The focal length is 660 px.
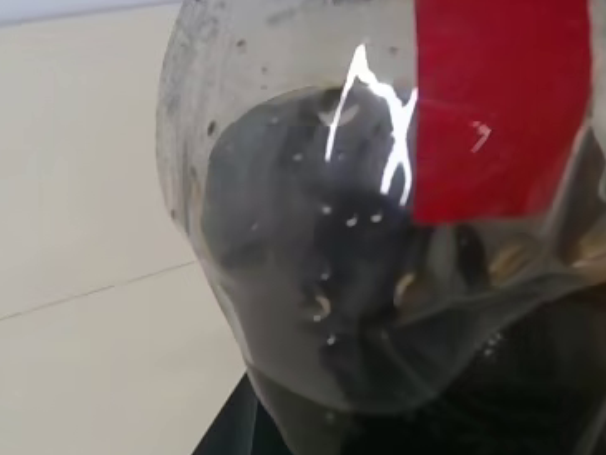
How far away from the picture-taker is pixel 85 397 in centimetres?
18.3

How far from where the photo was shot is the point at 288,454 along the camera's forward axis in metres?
0.065

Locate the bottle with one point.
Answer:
(422,191)

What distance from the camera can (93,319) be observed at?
213 mm

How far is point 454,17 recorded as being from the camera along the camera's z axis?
7.1cm

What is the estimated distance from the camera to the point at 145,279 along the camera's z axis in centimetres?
23.0

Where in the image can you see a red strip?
[500, 27]

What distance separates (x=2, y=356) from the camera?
200 mm

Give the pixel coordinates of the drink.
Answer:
[359,293]

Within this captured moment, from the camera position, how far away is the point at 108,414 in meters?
0.177

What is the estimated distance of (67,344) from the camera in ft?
0.666
